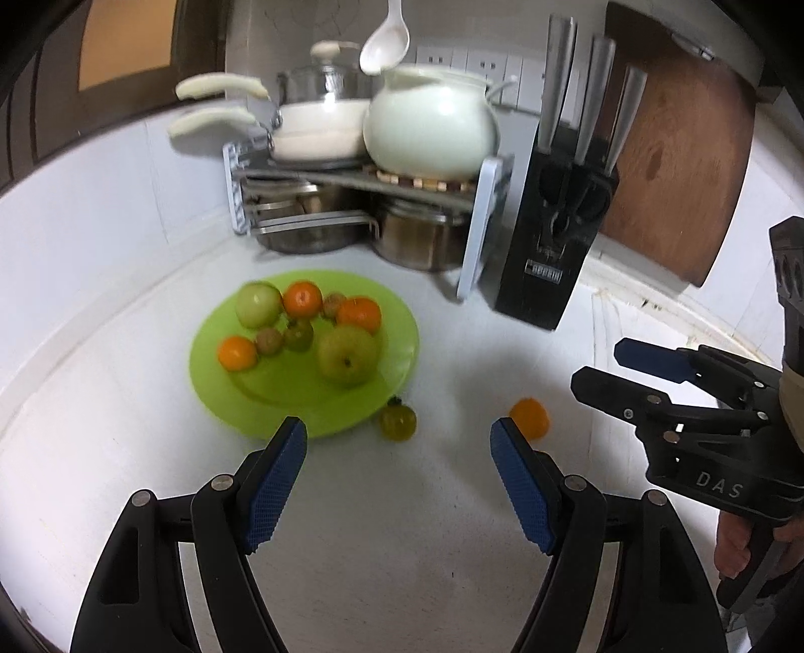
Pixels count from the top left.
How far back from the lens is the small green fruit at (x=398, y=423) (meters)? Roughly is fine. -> About 0.22 m.
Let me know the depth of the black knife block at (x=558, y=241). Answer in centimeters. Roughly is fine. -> 28 cm from the camera.
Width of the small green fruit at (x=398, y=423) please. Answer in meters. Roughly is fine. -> Maybe 0.03 m.
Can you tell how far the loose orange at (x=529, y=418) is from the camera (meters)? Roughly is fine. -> I'd estimate 0.22 m.
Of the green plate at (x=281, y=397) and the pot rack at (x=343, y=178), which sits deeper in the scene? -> It would be the pot rack.
